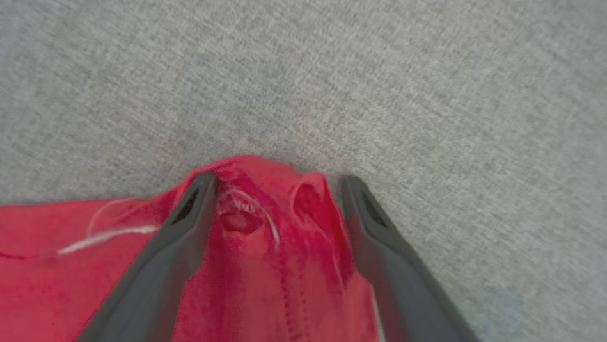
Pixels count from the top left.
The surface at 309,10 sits 8.4cm from the camera.
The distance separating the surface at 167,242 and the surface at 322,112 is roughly 5.3cm.
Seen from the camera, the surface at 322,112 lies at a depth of 8.9cm.
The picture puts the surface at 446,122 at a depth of 9.4cm.
